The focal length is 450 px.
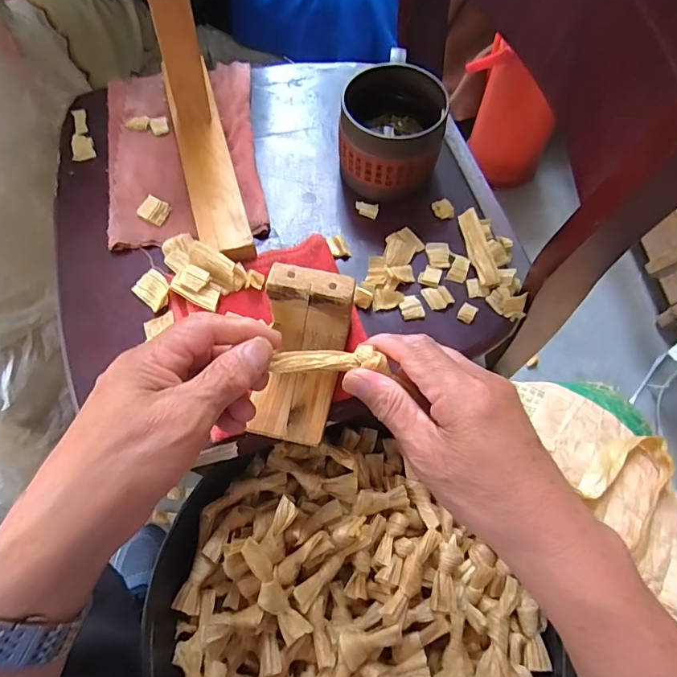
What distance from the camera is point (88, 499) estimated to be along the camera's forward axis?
0.19 m

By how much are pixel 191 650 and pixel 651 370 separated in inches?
33.30

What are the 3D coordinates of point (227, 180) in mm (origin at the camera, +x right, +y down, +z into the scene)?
(-105, -148, 426)

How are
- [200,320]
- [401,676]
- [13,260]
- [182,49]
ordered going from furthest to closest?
[13,260] > [182,49] > [401,676] > [200,320]

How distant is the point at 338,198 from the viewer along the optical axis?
0.45 m

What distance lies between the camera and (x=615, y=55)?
0.29 meters

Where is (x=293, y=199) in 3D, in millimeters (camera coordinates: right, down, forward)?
(-44, -136, 445)

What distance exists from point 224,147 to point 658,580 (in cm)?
68.6

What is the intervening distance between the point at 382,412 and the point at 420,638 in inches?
9.17

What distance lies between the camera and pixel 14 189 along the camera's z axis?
450 mm

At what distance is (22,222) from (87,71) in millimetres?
259

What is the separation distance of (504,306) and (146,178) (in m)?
0.36

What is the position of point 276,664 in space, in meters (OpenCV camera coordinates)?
(-0.049, 0.258, 0.355)

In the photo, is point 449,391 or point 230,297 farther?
point 230,297

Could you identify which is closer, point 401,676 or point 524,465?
point 524,465

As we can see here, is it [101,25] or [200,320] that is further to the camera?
[101,25]

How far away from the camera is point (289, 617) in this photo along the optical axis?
358mm

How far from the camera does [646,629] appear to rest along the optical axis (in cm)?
19.6

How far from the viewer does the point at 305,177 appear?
45.8cm

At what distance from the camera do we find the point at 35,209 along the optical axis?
1.558 feet

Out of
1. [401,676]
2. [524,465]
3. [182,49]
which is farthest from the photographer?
[182,49]

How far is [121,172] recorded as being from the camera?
450 mm

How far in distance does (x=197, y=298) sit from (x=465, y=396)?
24.6 centimetres
